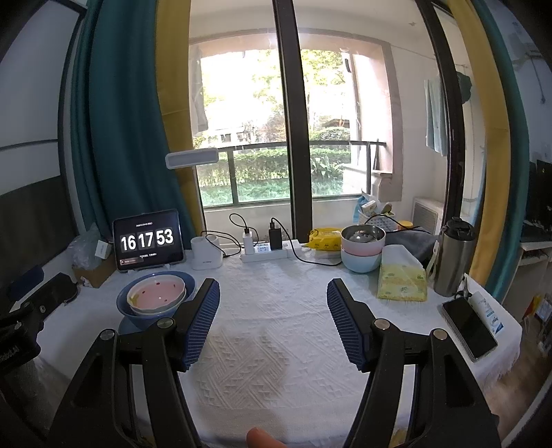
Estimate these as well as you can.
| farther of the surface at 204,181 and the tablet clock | surface at 204,181 |
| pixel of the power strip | 264,255 |
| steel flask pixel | 454,255 |
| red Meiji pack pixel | not in frame |
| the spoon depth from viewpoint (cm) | no spoon in view |
